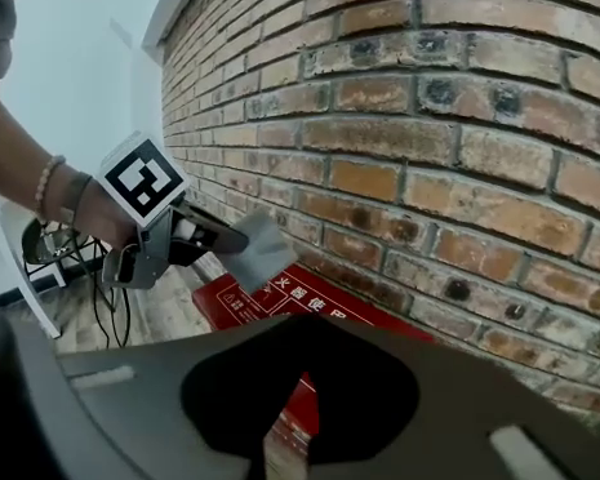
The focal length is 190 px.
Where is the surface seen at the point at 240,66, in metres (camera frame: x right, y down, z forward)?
(-0.150, -0.414, 0.355)

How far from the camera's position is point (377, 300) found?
321mm

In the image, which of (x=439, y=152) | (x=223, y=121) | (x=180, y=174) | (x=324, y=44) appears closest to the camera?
(x=180, y=174)

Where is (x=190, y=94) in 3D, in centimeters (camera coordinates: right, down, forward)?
(-43.5, -55.1, 58.0)

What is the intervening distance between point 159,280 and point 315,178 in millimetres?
1272

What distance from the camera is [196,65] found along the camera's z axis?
1.628 feet

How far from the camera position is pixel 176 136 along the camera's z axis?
796mm

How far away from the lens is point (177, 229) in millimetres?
191

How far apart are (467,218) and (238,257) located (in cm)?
30.5

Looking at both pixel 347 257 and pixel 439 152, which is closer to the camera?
pixel 439 152

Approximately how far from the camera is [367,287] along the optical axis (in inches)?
12.89

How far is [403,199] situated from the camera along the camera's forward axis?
0.776 ft

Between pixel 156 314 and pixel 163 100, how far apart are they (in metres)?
1.22

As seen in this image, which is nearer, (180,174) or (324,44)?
(180,174)

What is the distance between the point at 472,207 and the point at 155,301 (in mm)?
1331

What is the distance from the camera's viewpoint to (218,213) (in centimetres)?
65.7

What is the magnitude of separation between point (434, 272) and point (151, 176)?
34.7cm

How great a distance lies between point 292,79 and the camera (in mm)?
281

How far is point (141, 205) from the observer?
0.14m

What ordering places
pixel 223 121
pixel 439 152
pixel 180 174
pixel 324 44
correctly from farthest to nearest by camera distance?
pixel 223 121 → pixel 324 44 → pixel 439 152 → pixel 180 174

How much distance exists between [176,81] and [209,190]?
622mm

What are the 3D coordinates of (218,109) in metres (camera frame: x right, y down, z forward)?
(-0.240, -0.373, 0.468)

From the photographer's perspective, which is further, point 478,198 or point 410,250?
point 410,250
